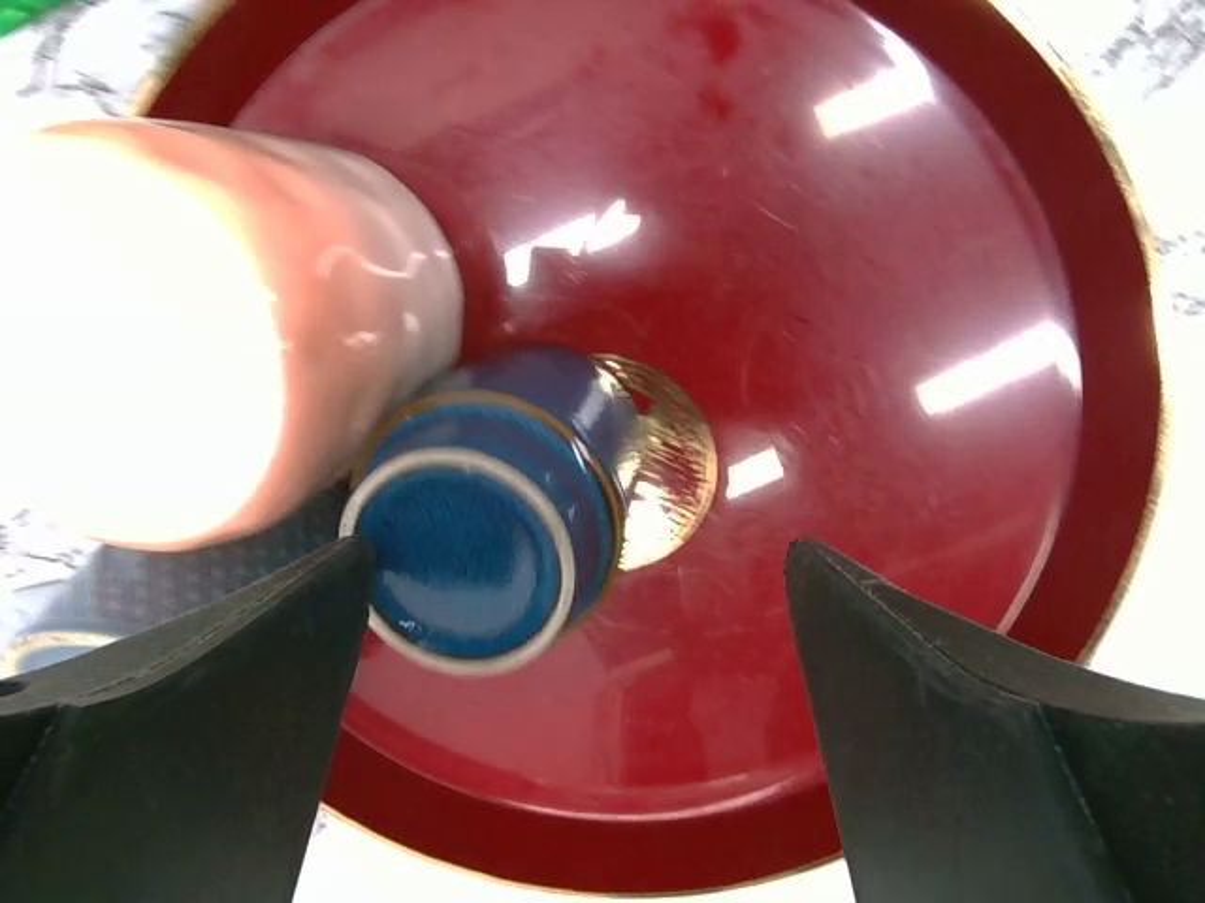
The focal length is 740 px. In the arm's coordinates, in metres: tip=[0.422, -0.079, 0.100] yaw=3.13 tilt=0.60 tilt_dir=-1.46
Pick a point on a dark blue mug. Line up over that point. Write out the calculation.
Dark blue mug: pixel (486, 503)
Spot straight below the gripper: (576, 553)
Error right in the picture ≈ -0.016 m
Error up in the picture ≈ 0.013 m
Picture right, in the arm's axes = (cos(yaw), sin(yaw)) = (cos(3.13), sin(3.13)) = (-1.000, 0.012)
Picture up, in the arm's axes = (-sin(yaw), cos(yaw)) = (-0.012, -1.000)
Move = error right × picture right + error up × picture up = -0.016 × (-1.000, 0.012) + 0.013 × (-0.012, -1.000) = (0.016, -0.013) m
Goal = tip + move = (0.422, -0.079) + (0.016, -0.013) = (0.438, -0.092) m
Distance to move = √(0.016² + (-0.013)²) = 0.021 m
Lined up before moving (within 0.02 m)? 0.021 ≥ 0.02, so no
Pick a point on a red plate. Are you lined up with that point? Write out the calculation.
Red plate: pixel (868, 243)
Spot straight below the gripper: (576, 553)
Error right in the picture ≈ 0.071 m
Error up in the picture ≈ 0.060 m
Picture right, in the arm's axes = (cos(yaw), sin(yaw)) = (cos(3.13), sin(3.13)) = (-1.000, 0.012)
Picture up, in the arm's axes = (-sin(yaw), cos(yaw)) = (-0.012, -1.000)
Move = error right × picture right + error up × picture up = 0.071 × (-1.000, 0.012) + 0.060 × (-0.012, -1.000) = (-0.072, -0.059) m
Goal = tip + move = (0.422, -0.079) + (-0.072, -0.059) = (0.350, -0.138) m
Distance to move = √((-0.072)² + (-0.059)²) = 0.093 m
Lined up (within 0.02 m)? 0.093 ≥ 0.02, so no
